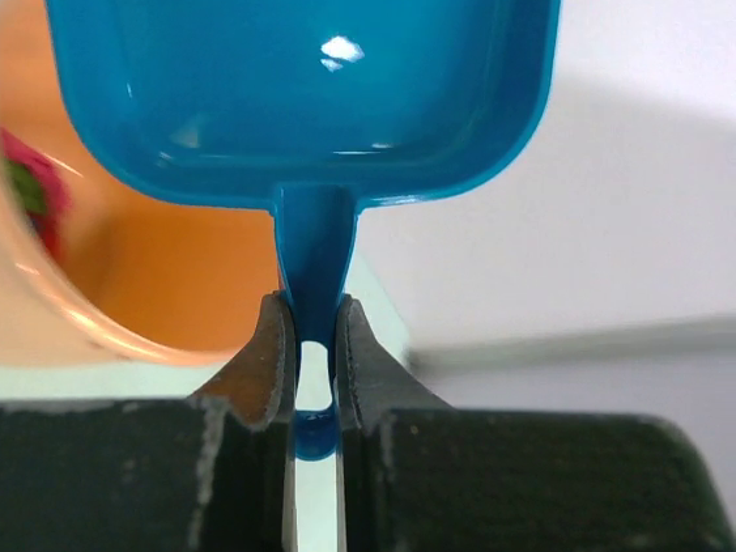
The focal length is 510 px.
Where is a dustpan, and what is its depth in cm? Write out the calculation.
Position in the image: (306, 51)
Edges: (81, 139), (530, 139)
Size in the image = 530 − 81 = 449 px
Real size ≈ 10.5 cm
Depth = focal length × real size / size in the image = 510 × 10.5 / 449 = 11.9 cm
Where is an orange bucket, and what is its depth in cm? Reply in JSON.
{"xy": [149, 301], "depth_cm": 43.2}
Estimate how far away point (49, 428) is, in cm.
3.3
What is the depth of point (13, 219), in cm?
20.8
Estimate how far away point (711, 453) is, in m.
0.610
